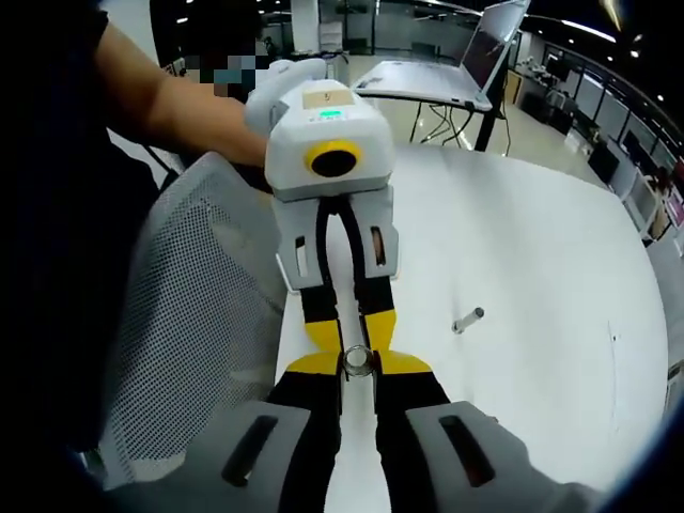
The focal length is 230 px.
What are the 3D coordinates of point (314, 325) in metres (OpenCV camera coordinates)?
(-0.022, 0.045, 0.136)

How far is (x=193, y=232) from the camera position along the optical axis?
18.4cm

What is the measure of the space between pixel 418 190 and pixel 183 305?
0.372 m

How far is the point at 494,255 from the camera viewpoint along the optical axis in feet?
0.940

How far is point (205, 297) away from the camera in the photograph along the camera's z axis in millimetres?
193

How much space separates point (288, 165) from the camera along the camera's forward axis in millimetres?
101

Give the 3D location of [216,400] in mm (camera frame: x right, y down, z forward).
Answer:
(-147, 161, 178)

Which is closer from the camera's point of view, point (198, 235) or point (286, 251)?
point (286, 251)

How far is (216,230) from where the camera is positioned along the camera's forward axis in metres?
0.208

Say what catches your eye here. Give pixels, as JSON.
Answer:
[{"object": "mesh chair", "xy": [171, 321]}]

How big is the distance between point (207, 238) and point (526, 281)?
16.22 inches

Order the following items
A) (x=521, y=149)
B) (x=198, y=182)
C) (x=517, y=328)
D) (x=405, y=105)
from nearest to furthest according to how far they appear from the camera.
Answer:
(x=198, y=182), (x=517, y=328), (x=521, y=149), (x=405, y=105)

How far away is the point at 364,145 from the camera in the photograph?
9.4 cm

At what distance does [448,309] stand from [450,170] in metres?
0.288

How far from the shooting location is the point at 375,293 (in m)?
0.141

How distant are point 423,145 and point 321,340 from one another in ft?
1.545

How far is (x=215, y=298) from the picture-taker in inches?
8.07

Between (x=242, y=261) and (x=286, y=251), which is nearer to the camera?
(x=286, y=251)
